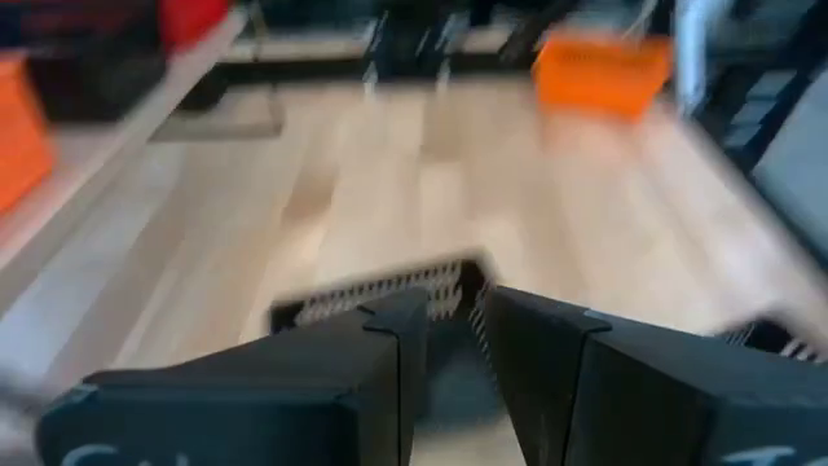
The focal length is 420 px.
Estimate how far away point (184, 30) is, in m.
0.36
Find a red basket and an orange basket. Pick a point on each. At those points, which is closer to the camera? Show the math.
Red basket: pixel (197, 23), depth ≈ 37.3 cm
Orange basket: pixel (602, 75), depth ≈ 51.0 cm
Compare the depths: 37.3 < 51.0
Closer: red basket
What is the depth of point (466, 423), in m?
0.27
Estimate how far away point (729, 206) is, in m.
0.41
